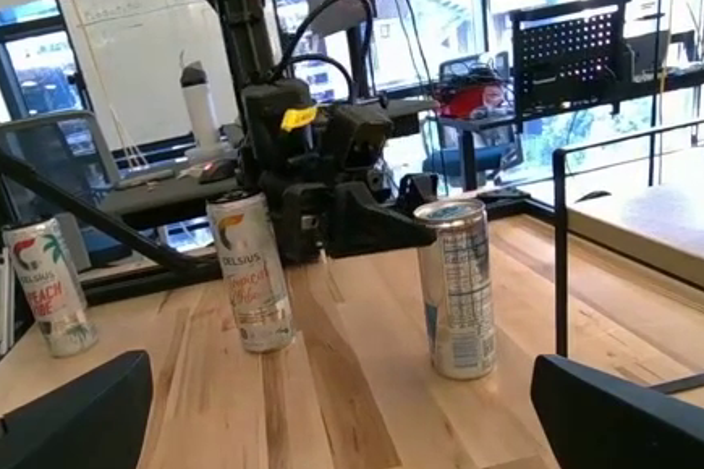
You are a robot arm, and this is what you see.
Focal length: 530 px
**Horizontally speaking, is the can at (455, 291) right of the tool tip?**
yes

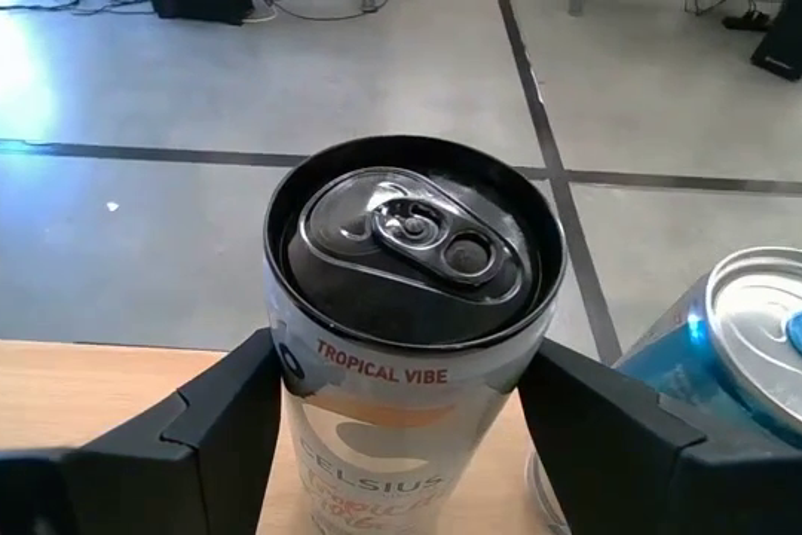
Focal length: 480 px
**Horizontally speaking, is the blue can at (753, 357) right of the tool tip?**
yes

